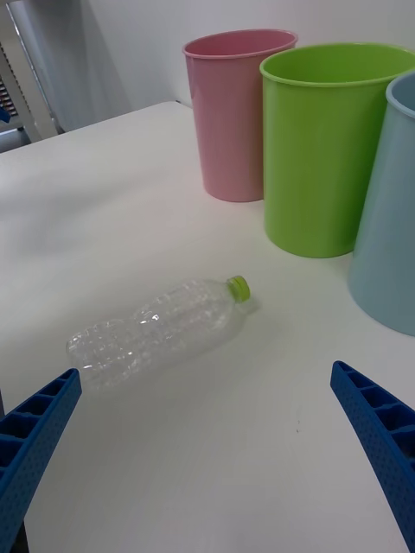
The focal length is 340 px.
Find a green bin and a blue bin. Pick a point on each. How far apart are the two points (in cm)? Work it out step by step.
Green bin: pixel (328, 146), depth ≈ 36.0 cm
Blue bin: pixel (392, 216), depth ≈ 31.2 cm
Gap in the image plane ≈ 9.4 cm
Depth gap = 36.0 - 31.2 = 4.8 cm
Distance = sqrt(gap in the image plane^2 + depth gap^2) = sqrt(9.4^2 + 4.8^2) = 10.6 cm
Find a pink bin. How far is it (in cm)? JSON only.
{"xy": [234, 111], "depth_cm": 47.2}
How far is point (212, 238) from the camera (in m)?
0.524
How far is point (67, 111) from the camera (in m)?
2.309
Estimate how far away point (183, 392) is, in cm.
35.1
